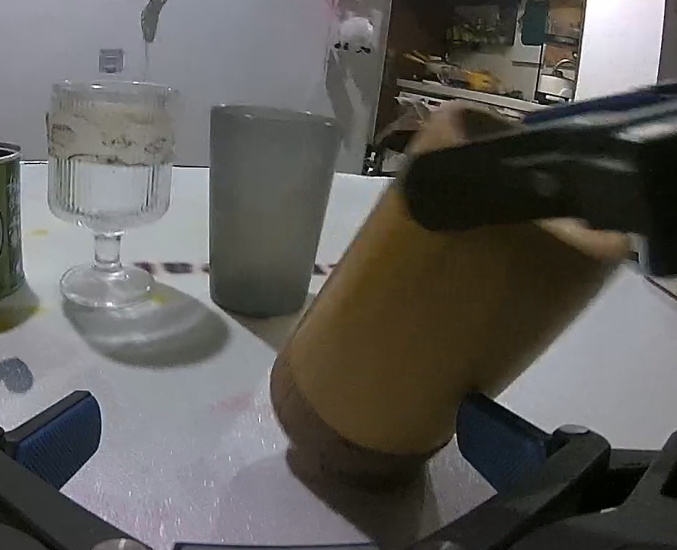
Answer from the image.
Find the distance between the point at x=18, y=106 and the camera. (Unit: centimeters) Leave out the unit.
102.7
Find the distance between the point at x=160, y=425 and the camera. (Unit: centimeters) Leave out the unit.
20.1
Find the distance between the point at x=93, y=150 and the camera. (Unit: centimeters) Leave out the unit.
24.3
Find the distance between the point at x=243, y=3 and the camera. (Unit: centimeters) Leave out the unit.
112.4
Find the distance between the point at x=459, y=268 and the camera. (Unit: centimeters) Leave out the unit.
12.1
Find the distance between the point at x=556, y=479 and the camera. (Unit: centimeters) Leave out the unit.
8.1
